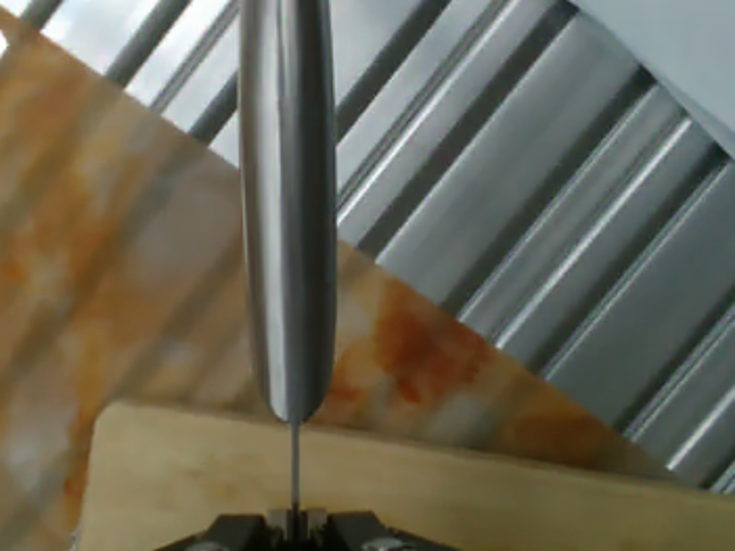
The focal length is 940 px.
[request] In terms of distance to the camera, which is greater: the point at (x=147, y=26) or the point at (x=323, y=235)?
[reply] point at (x=147, y=26)
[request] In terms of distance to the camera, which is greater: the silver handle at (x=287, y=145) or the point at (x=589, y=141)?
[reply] point at (x=589, y=141)
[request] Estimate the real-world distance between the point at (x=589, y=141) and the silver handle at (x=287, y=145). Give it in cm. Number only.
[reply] 23.8
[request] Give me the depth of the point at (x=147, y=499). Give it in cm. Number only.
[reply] 35.6
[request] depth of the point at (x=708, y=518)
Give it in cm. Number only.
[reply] 35.4
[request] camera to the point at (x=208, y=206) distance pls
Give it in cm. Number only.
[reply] 36.8
